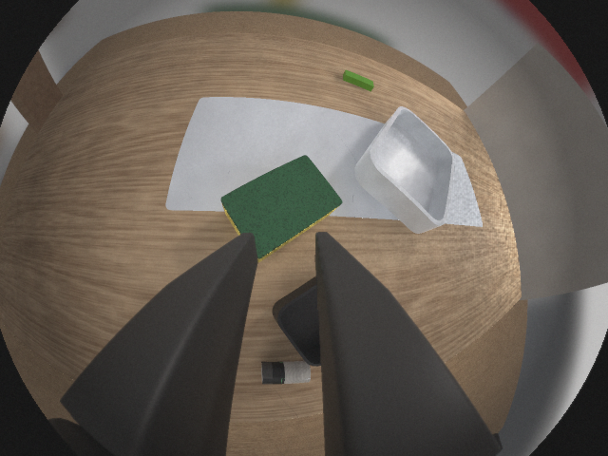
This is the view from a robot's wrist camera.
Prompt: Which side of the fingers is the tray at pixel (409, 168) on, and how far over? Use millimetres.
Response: Roughly 204 millimetres to the right for the tray at pixel (409, 168).

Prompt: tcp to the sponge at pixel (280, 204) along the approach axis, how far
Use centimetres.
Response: Close to 9.9 centimetres.

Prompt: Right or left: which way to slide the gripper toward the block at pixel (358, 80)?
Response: Right.

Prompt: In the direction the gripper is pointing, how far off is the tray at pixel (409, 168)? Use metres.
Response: Around 0.248 metres to go.

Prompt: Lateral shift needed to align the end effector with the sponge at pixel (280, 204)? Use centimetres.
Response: Looks like 1.3 centimetres to the left.

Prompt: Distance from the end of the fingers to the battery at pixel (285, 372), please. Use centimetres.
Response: 15.0 centimetres.

